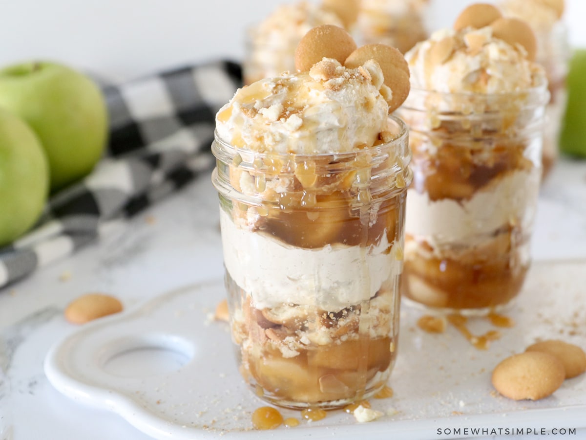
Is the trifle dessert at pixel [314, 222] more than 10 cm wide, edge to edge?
No
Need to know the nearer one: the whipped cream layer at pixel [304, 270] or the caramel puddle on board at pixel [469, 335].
It's the whipped cream layer.
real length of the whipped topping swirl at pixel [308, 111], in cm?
It's about 6.3 cm long.
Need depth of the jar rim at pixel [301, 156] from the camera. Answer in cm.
Maybe 37.9 cm.
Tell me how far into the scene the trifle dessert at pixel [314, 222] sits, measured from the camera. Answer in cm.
I'd say 38.7 cm.
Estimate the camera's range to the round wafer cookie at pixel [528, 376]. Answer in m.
That's 0.420 m.
